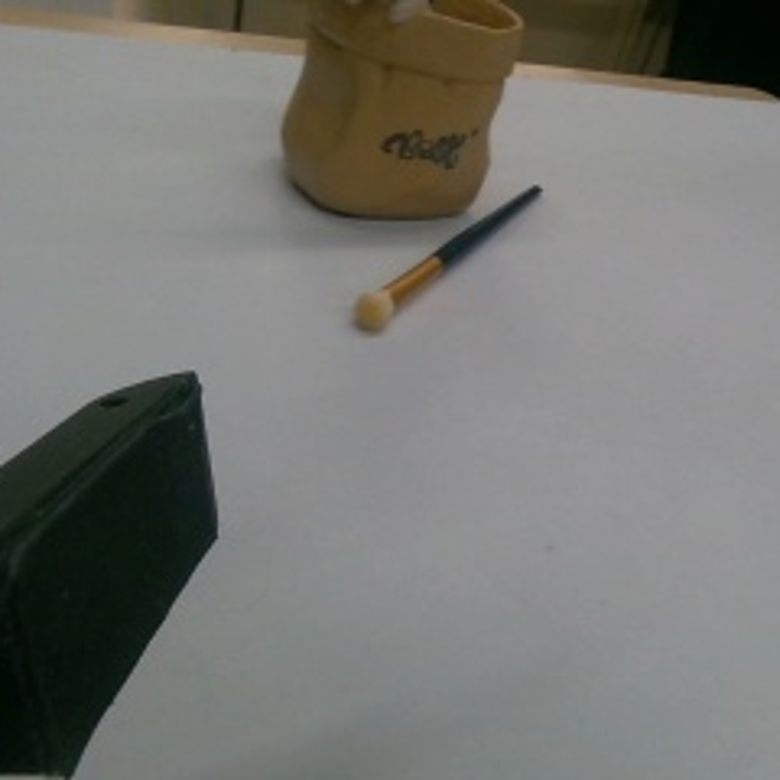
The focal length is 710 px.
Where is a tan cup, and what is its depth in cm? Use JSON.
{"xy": [398, 89], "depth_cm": 24.5}
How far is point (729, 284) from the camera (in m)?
0.320
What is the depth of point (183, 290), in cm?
21.4
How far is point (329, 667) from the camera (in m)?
0.137
